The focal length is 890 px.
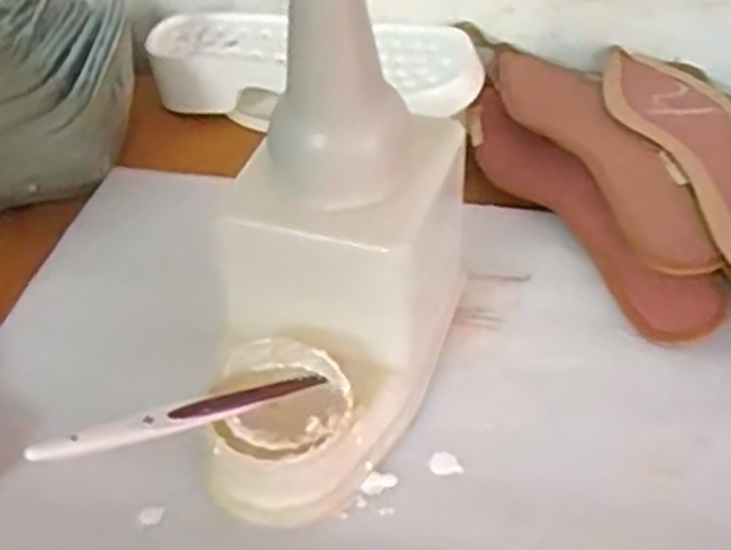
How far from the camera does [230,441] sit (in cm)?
40.6

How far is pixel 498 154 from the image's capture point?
0.608 meters

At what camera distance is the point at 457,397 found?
465 millimetres

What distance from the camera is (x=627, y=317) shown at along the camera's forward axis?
19.72 inches

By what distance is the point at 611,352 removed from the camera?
1.587ft

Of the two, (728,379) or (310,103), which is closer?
(310,103)

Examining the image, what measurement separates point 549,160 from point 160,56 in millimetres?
298

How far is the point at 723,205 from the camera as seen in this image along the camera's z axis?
0.513m

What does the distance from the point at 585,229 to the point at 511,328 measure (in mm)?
96

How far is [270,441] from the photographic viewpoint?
402 millimetres

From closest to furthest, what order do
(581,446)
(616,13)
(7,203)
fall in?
(581,446), (7,203), (616,13)

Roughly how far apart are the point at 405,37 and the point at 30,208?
0.985 ft

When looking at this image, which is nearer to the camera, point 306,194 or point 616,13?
point 306,194

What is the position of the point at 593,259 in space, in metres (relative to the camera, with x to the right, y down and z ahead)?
(0.137, -0.009, 0.536)

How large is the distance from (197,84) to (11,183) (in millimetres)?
166

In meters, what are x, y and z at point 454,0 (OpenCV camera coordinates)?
(0.066, -0.204, 0.669)

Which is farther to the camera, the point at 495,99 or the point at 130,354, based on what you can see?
the point at 495,99

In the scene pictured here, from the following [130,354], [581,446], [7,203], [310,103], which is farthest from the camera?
[7,203]

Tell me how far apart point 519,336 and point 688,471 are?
0.114 m

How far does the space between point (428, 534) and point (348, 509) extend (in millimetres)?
40

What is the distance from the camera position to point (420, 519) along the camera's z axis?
419 millimetres

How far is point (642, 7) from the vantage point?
64.9cm

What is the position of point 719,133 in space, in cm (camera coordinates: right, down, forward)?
(22.2, -8.9, 56.5)
